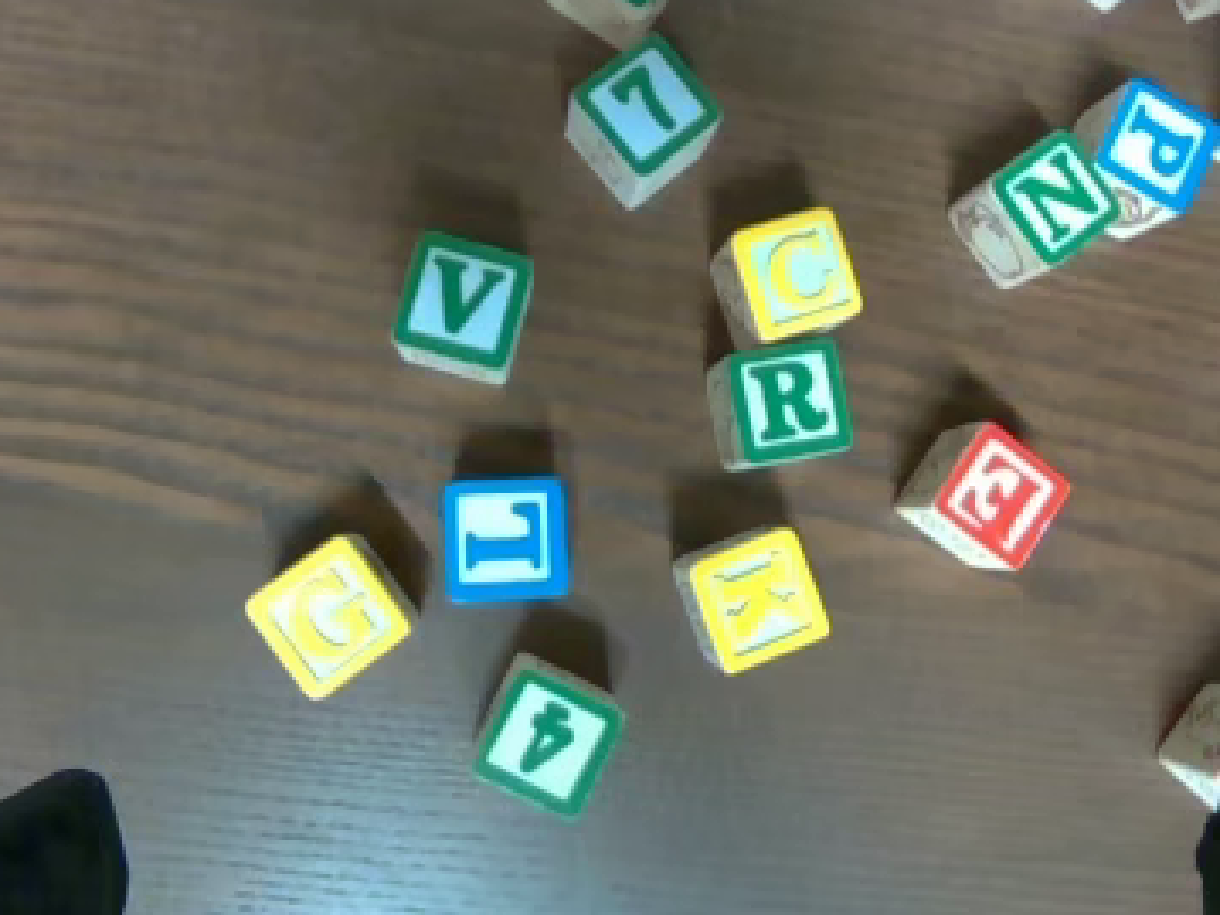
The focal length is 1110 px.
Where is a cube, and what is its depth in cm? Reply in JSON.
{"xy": [327, 610], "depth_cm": 27.1}
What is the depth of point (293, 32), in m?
0.31
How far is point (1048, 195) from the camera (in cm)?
30.2
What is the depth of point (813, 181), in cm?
32.6
